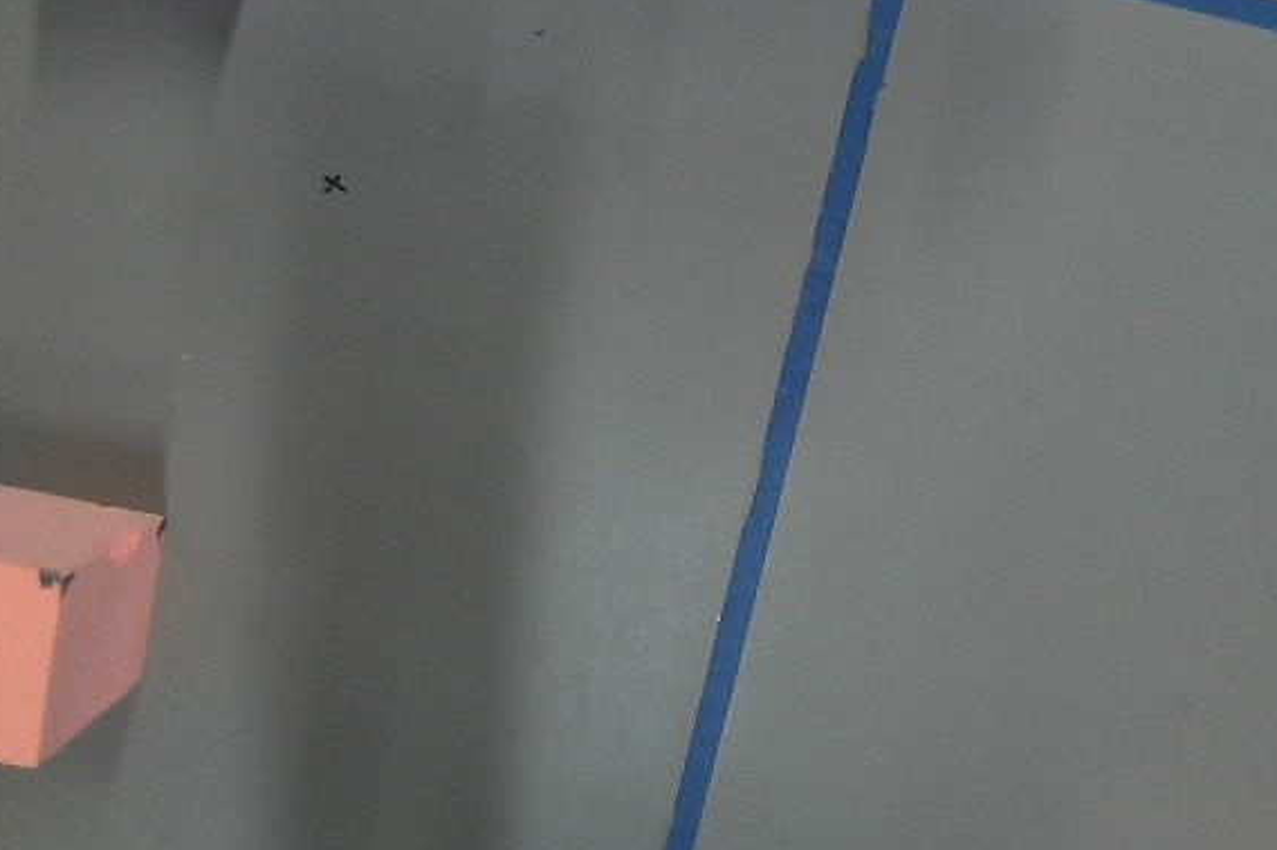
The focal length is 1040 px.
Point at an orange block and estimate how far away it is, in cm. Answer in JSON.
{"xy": [50, 573], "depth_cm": 29.8}
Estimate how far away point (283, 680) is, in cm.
36.2
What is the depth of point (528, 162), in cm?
34.7
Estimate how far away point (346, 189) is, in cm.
34.8
